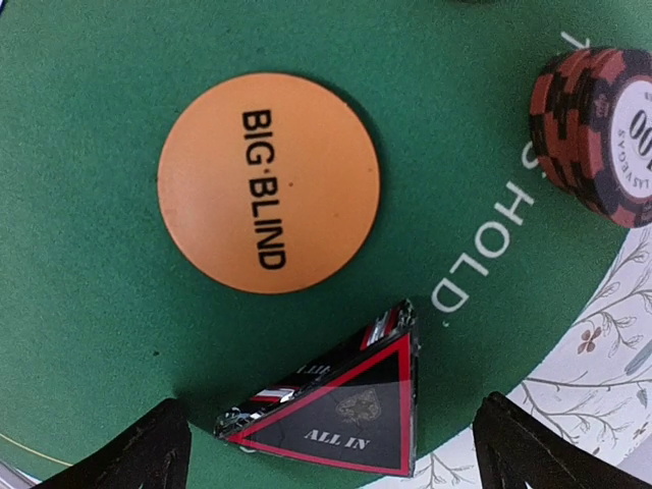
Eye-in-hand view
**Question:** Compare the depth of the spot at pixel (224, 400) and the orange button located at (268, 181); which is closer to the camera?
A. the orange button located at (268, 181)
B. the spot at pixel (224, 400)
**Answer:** A.

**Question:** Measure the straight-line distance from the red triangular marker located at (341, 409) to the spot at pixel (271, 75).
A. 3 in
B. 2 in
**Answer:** A.

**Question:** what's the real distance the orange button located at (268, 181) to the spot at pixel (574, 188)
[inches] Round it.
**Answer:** 3 in

